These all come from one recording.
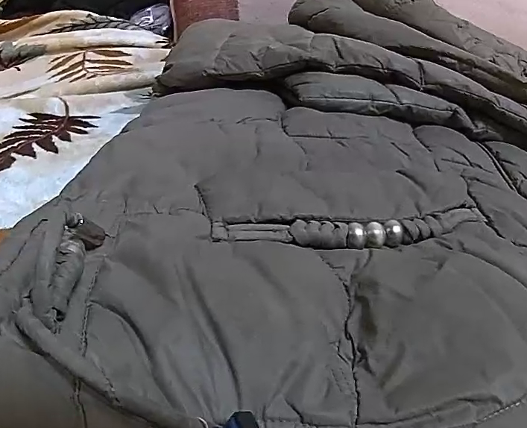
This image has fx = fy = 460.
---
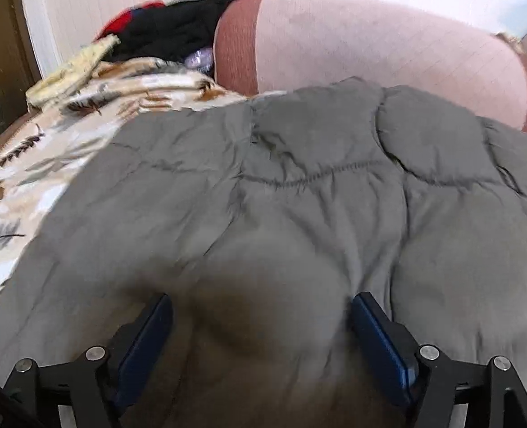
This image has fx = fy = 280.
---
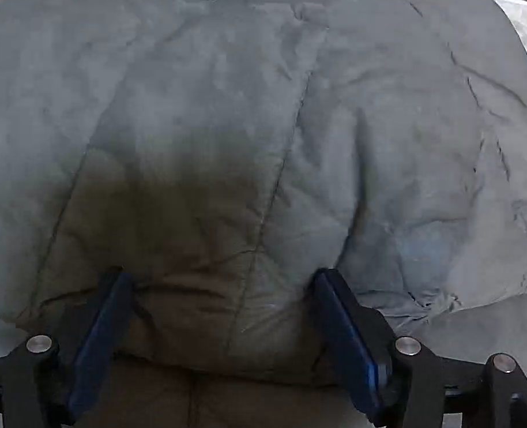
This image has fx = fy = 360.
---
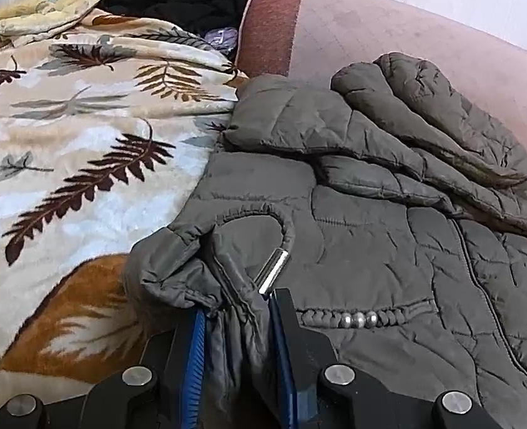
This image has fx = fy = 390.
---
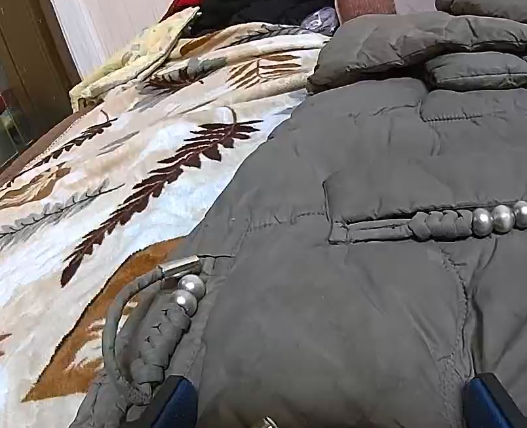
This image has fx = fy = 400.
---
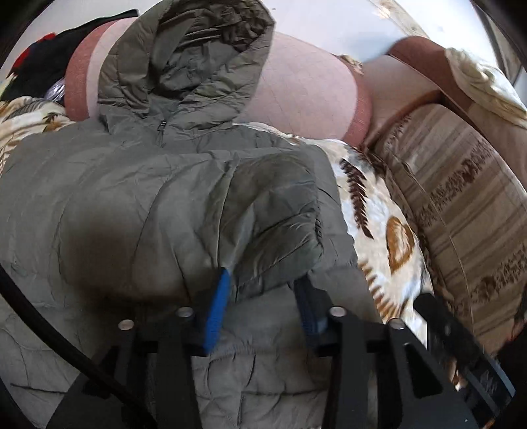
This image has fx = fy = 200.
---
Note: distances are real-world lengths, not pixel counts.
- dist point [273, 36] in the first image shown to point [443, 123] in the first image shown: 6 inches
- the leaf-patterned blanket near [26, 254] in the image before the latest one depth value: 12 inches
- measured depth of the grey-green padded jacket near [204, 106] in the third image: 5 inches
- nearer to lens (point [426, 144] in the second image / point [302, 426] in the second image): Point [302, 426] in the second image
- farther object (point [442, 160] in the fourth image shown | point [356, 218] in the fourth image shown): Point [442, 160] in the fourth image shown
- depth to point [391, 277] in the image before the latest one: 5 inches
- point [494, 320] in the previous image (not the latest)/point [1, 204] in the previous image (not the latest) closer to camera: Point [494, 320] in the previous image (not the latest)
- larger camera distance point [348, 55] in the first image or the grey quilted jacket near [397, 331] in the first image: Point [348, 55] in the first image
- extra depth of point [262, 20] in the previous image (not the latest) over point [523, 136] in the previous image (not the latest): 21 inches
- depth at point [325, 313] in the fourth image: 9 inches
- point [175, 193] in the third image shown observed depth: 5 inches
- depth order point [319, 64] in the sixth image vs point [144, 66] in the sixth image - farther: Point [319, 64] in the sixth image
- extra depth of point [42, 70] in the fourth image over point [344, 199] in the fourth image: 7 inches
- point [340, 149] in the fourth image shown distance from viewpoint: 15 inches
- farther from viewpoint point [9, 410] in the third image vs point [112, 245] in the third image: Point [112, 245] in the third image
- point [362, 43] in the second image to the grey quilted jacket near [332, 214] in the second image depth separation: 12 inches
